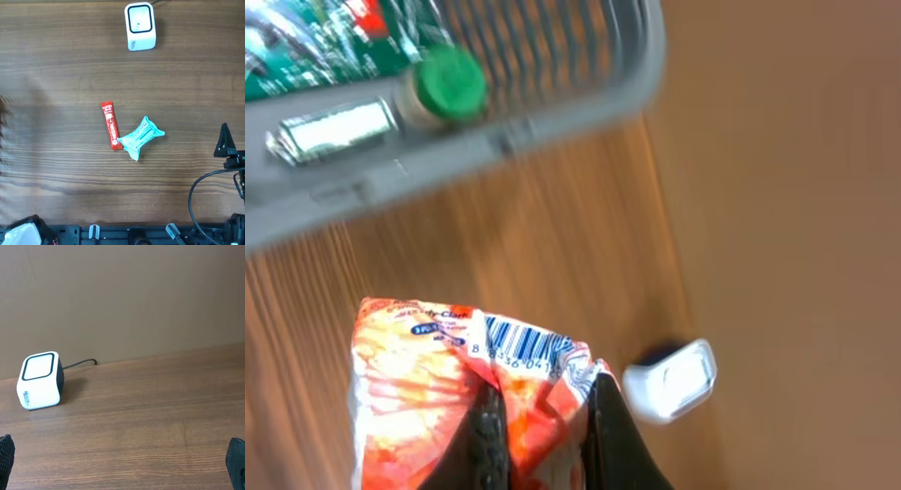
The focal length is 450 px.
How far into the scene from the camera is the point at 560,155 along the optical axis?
25.34 inches

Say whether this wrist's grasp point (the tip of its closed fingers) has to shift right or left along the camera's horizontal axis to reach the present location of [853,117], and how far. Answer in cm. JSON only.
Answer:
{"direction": "right", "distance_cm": 33.3}

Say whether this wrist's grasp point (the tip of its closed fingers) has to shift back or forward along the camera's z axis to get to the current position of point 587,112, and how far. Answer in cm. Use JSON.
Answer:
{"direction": "forward", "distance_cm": 20.9}

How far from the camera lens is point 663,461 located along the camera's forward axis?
779mm

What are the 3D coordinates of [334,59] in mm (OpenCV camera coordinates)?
(-227, -178, 409)

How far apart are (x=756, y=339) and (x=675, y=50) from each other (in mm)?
477

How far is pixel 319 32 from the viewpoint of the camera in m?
0.399

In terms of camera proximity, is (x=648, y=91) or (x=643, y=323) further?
(x=643, y=323)

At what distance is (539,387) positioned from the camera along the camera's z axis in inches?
3.39

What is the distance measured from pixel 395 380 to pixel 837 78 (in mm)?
600

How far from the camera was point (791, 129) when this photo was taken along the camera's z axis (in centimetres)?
58.9

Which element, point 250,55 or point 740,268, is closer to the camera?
point 250,55

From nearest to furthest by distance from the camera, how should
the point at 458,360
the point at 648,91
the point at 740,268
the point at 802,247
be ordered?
1. the point at 458,360
2. the point at 648,91
3. the point at 802,247
4. the point at 740,268

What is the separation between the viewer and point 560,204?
642 millimetres

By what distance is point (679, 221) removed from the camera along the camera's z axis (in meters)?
0.782

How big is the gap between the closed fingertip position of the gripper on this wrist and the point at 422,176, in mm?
172

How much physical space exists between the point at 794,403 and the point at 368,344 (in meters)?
0.780

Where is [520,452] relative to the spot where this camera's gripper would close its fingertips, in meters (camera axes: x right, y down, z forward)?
(-0.003, -0.001, -0.025)

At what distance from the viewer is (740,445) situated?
2.786 ft

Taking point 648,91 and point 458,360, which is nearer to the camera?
point 458,360

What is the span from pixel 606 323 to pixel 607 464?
644 mm

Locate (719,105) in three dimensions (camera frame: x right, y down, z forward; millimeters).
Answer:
(212, -203, 651)

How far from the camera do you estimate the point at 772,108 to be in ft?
1.958

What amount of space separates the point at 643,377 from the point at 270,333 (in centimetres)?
49.7

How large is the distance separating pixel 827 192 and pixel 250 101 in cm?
64.5

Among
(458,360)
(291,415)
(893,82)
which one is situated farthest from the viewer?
(893,82)

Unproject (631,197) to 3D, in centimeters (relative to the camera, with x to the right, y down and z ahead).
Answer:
(9.5, -8.0, 73.8)
